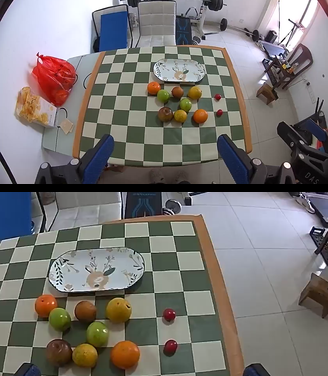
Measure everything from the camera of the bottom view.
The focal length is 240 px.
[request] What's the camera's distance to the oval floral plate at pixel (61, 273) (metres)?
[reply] The camera is 0.699 m from the oval floral plate at pixel (61, 273).
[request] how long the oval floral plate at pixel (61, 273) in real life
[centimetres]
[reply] Approximately 28.3 cm.
